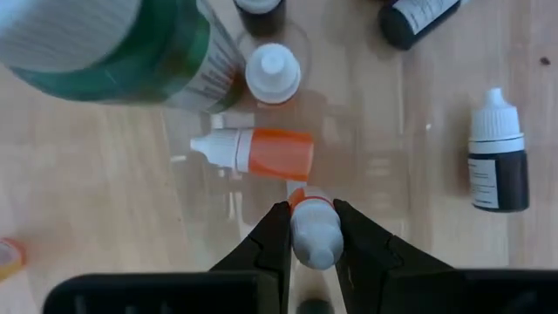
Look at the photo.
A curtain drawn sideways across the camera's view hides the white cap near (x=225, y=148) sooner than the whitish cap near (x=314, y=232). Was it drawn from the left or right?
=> left
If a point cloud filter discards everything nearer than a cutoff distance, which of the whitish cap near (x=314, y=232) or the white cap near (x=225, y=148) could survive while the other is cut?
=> the white cap
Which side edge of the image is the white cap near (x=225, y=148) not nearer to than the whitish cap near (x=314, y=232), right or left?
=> right
